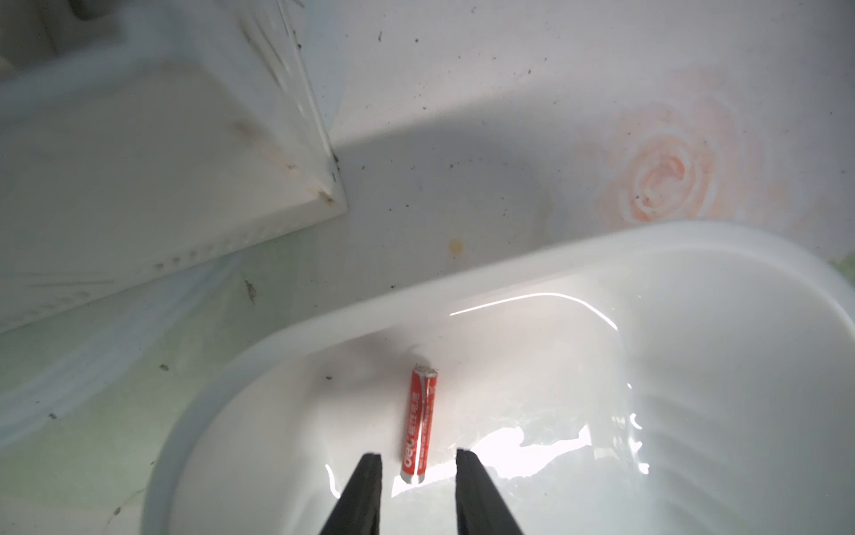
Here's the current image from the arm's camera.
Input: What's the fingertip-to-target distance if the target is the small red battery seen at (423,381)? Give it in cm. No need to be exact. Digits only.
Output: 3
